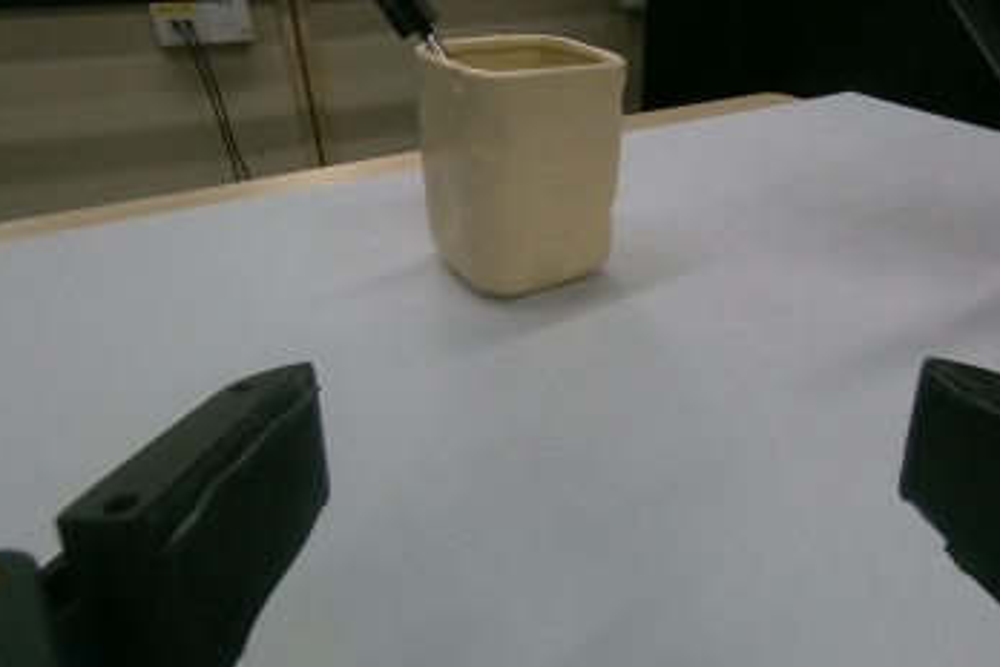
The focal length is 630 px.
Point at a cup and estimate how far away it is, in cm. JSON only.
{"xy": [524, 93], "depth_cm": 25.4}
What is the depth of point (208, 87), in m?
1.236
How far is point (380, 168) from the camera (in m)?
0.523
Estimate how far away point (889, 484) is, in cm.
22.2
